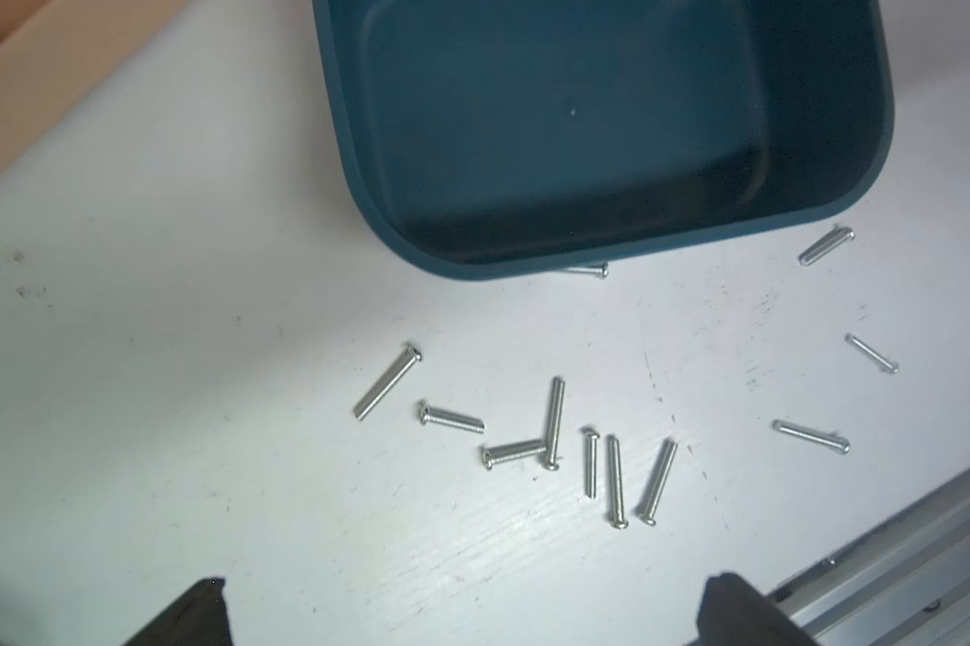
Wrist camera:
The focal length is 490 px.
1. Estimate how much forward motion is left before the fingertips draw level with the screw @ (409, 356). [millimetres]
149mm
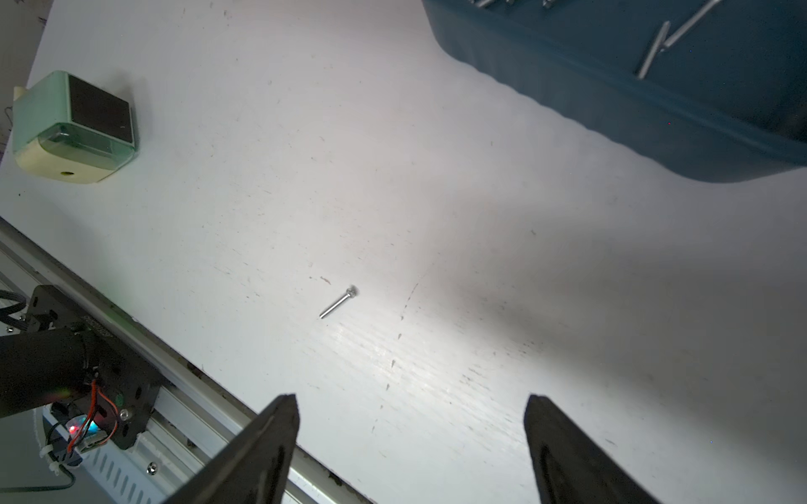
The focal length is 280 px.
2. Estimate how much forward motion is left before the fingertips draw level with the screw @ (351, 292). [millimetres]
112mm
